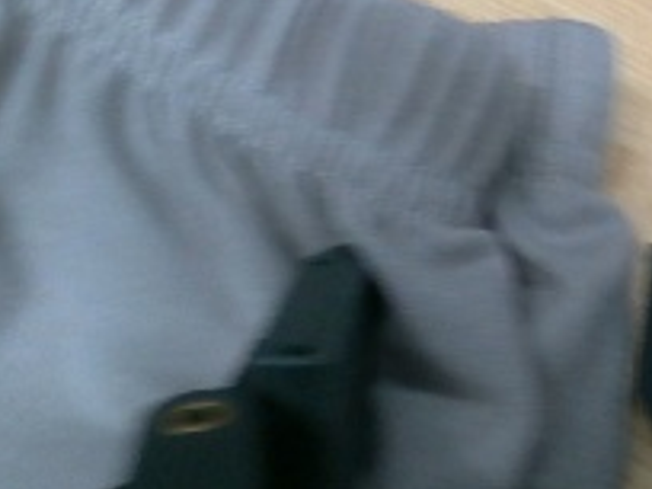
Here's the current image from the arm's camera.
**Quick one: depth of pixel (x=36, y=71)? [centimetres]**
The camera is 13.2 centimetres from pixel (x=36, y=71).

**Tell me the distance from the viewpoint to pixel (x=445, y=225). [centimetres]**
Maybe 9.8 centimetres.

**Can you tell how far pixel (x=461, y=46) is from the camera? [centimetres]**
About 11.1 centimetres.

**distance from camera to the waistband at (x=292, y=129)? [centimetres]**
Somewhere near 11.2 centimetres.

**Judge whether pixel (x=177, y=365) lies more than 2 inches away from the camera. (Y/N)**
Y

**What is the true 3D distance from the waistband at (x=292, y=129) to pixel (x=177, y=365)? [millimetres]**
They're about 40 millimetres apart.

